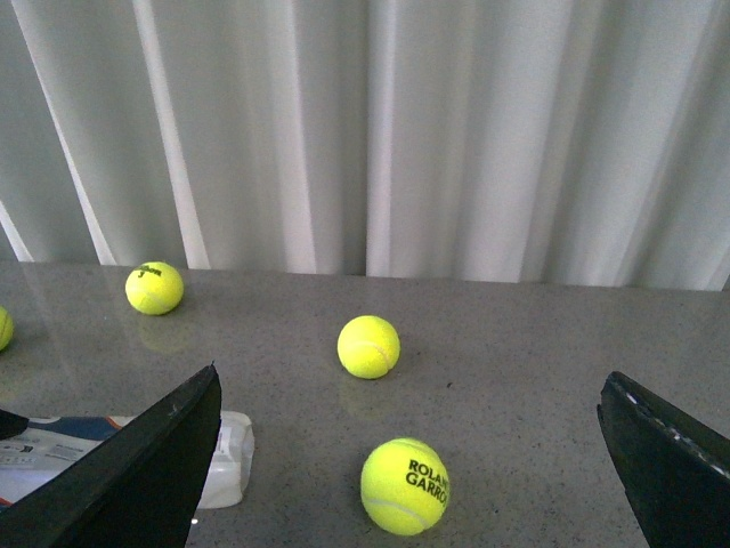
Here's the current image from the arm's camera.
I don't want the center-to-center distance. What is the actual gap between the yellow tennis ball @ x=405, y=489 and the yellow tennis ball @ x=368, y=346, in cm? 12.9 centimetres
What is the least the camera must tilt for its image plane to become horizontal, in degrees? 61 degrees
